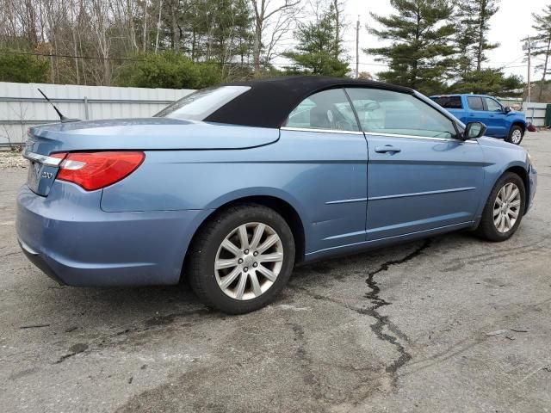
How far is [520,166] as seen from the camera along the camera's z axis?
15.3 feet

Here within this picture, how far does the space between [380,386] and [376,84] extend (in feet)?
7.90

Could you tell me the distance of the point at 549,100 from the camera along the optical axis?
52219mm

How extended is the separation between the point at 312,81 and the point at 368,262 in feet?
5.28

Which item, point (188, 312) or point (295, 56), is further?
point (295, 56)

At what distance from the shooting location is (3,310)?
9.84 feet

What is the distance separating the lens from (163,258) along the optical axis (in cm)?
260

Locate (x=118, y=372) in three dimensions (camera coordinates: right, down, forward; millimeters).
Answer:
(-775, 822, 2297)

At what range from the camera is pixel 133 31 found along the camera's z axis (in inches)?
1005

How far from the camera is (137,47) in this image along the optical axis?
25500 mm

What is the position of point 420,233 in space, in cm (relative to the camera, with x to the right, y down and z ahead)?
(120, 23, 386)

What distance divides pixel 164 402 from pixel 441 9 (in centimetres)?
3825

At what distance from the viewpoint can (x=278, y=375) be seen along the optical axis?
2.30m

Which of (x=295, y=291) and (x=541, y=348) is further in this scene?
(x=295, y=291)

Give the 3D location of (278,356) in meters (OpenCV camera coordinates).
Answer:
(0.02, 0.80, 2.47)

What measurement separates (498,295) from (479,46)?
40.2 metres

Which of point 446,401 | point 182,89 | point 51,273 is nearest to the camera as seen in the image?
point 446,401

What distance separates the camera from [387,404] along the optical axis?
2074 millimetres

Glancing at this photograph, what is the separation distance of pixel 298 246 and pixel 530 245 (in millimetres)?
2699

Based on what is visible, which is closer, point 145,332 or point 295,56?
point 145,332

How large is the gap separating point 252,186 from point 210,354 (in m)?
0.98

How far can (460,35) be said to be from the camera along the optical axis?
37281 mm

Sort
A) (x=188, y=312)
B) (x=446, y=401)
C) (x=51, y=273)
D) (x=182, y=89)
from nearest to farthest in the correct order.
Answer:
(x=446, y=401)
(x=51, y=273)
(x=188, y=312)
(x=182, y=89)
